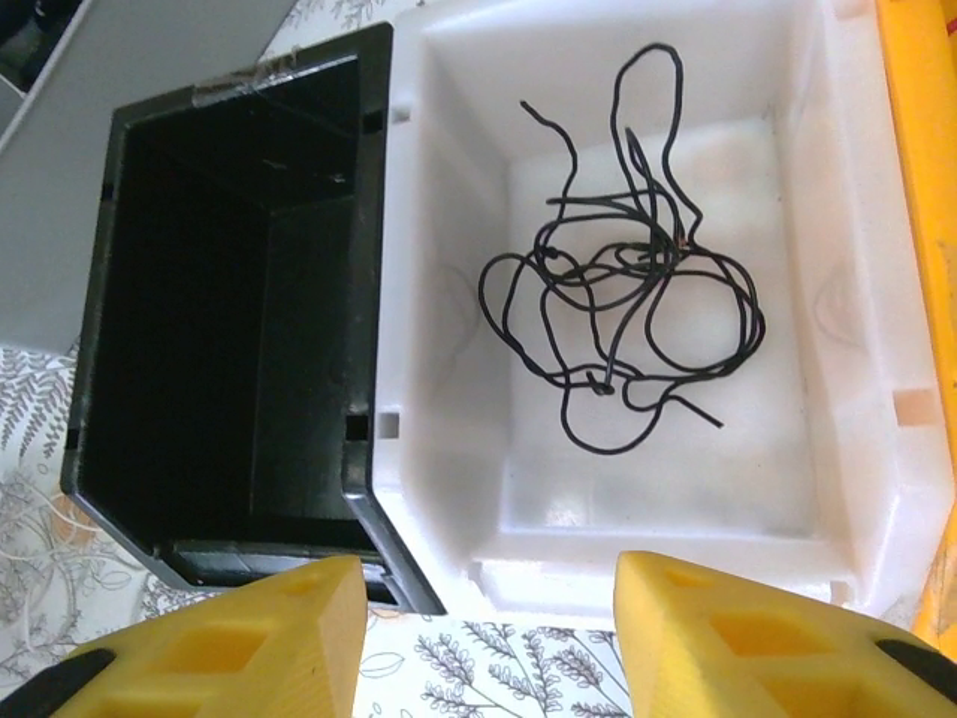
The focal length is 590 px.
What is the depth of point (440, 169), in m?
0.17
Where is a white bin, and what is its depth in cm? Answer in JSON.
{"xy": [818, 494], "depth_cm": 17.6}
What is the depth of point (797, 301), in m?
0.18
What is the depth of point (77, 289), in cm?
30.0
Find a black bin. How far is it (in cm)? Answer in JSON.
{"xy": [220, 440], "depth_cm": 24.1}
